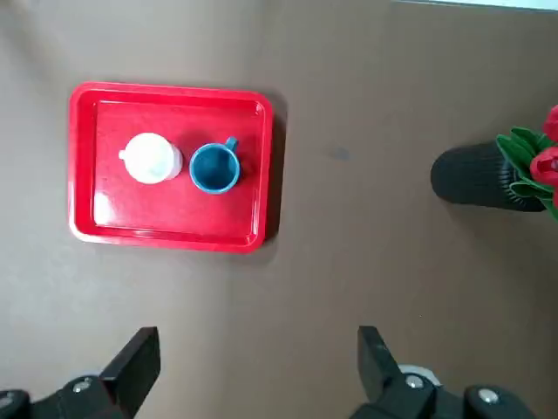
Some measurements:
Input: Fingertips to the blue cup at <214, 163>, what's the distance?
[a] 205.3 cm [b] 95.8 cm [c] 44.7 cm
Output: c
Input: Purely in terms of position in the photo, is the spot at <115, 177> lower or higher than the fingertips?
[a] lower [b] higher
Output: b
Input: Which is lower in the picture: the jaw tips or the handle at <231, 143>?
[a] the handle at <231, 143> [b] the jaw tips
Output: b
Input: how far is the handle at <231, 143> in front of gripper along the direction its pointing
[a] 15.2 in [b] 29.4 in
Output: a
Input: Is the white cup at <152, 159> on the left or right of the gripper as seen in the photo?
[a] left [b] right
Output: a
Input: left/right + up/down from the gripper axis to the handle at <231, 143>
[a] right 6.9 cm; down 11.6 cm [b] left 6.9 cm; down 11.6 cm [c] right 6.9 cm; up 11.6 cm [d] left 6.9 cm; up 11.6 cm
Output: d
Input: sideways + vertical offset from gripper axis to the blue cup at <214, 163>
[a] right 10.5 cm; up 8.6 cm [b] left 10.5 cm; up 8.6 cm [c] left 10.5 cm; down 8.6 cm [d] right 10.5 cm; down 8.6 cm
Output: b
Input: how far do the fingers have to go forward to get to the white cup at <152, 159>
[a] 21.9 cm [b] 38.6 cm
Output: b
